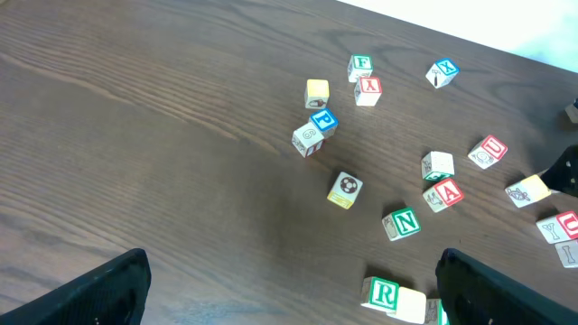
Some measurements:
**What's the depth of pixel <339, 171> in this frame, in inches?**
The depth is 15.6 in.

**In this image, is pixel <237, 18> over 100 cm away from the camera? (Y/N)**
N

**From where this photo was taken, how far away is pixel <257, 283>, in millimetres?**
The camera is 328 mm from pixel <257, 283>.

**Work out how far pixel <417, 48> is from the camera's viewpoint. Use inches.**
Depth: 20.3 in.

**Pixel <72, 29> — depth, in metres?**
Somewhere near 0.467 m.

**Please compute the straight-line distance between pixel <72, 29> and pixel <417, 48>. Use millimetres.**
About 578 mm, straight-line.

